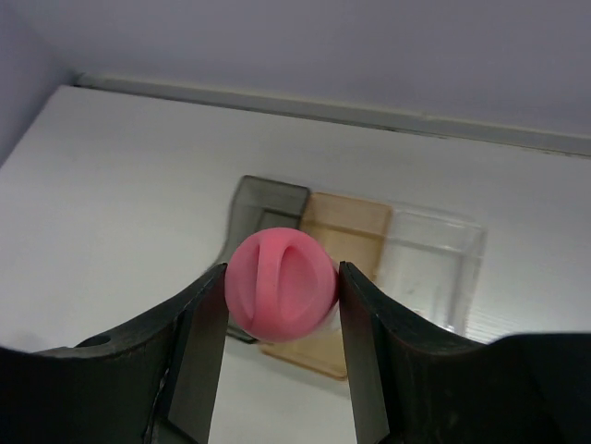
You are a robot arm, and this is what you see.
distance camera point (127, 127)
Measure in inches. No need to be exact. 22 in.
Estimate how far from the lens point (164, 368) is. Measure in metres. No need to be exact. 0.07 m.
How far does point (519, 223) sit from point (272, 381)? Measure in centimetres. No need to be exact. 30 cm.
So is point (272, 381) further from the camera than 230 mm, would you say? Yes.
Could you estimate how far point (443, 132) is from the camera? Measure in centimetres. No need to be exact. 44 cm.
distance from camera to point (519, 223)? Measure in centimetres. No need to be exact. 37 cm.
